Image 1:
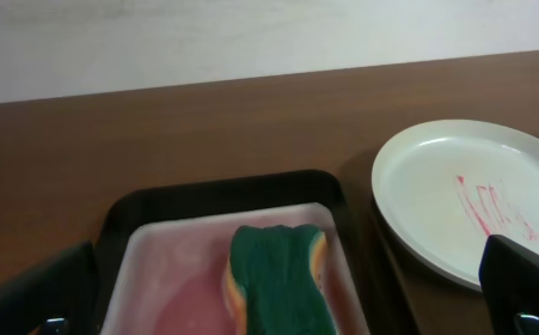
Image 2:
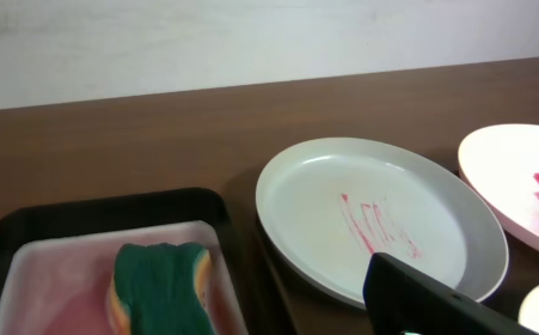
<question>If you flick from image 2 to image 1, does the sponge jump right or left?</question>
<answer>Right</answer>
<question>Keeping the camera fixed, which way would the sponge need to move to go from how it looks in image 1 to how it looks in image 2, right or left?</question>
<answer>Left</answer>
